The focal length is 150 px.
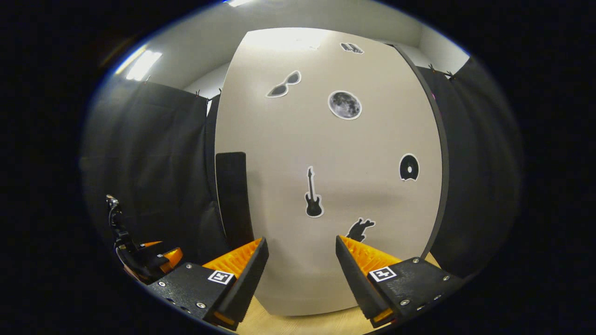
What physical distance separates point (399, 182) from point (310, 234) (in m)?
0.14

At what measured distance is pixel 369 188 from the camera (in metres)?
0.17

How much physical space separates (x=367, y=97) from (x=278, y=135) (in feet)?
0.45

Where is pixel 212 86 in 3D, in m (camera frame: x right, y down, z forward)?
(-0.805, -0.896, 1.002)

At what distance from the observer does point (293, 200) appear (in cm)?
17.1

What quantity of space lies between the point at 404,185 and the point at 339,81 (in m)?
0.18

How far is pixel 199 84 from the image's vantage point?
3.297 ft

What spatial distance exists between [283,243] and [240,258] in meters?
0.08

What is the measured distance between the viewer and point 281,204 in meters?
0.17

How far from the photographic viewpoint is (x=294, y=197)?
0.17 m

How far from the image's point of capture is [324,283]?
0.16 metres

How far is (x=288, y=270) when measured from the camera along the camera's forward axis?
16.8cm

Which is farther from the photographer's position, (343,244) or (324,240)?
(324,240)

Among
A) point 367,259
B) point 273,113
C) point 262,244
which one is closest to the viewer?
point 367,259

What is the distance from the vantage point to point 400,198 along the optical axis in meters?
0.16

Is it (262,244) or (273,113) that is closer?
(262,244)

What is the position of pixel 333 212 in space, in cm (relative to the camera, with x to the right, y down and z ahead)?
(4.1, 5.5, 16.7)

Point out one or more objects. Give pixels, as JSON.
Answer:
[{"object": "cabinet door", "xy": [325, 186]}]
